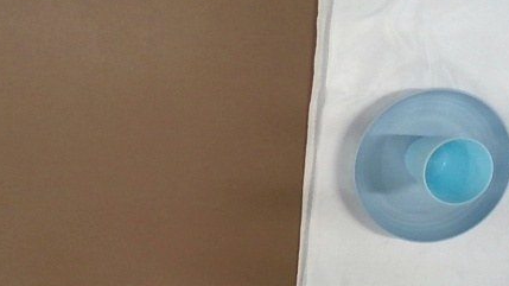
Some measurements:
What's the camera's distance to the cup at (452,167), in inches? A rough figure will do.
Around 22 in
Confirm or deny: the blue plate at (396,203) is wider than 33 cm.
Nope
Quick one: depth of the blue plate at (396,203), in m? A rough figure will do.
Around 0.60 m
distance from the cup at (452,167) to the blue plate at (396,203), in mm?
Around 81 mm
